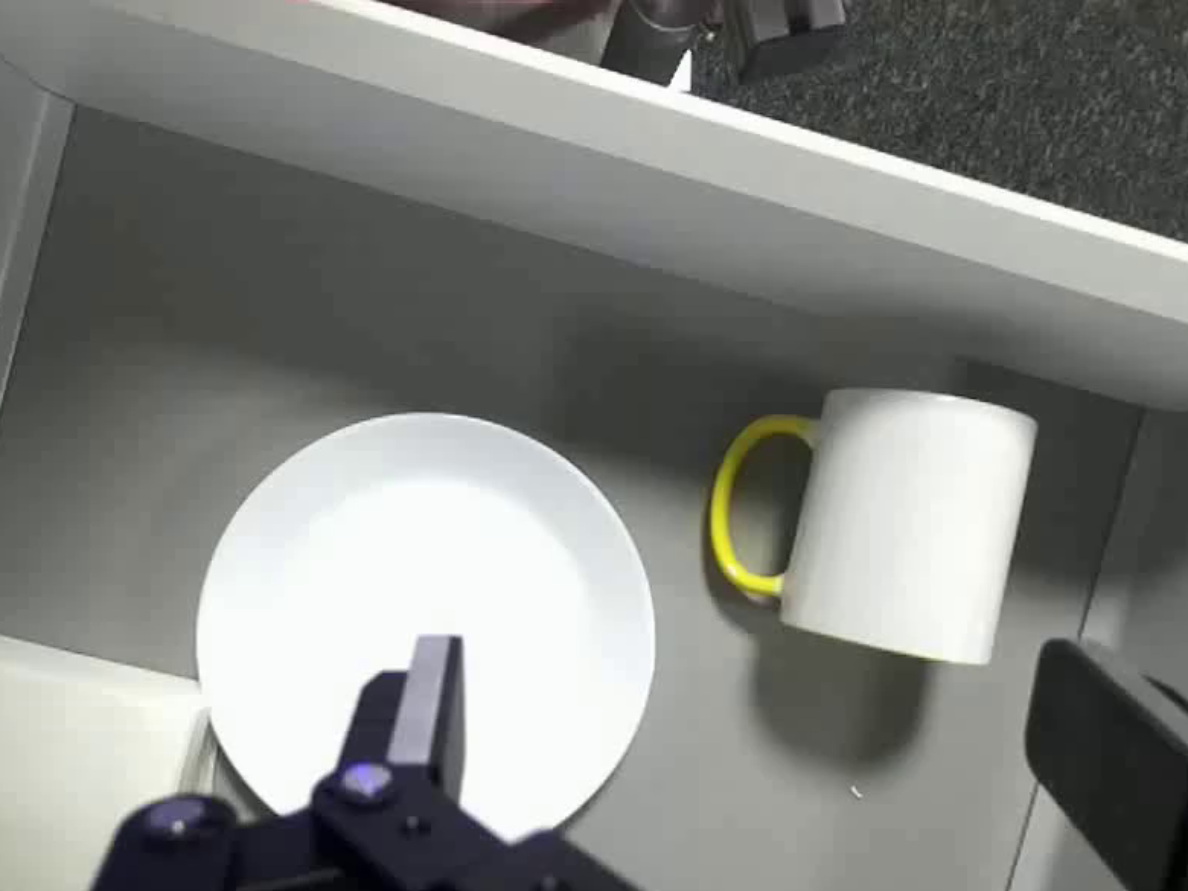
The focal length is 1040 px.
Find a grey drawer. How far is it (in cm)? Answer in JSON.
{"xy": [186, 290], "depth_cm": 43.6}
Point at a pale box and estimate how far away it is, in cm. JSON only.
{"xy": [19, 747], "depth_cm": 39.8}
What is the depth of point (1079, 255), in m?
0.321
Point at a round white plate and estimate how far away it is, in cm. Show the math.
Position in the image: (430, 533)
Edges: (200, 594), (656, 646)
Apparent span = sqrt((656 - 200)^2 + (646 - 594)^2) = 459 px
Real span ≈ 19.1 cm
Distance = focal length * real span / apparent span = 1040 * 19.1 / 459 = 43.3 cm
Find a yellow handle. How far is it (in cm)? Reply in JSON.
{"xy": [721, 518], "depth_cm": 44.5}
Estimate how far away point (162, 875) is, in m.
0.097
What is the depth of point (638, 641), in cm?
44.2
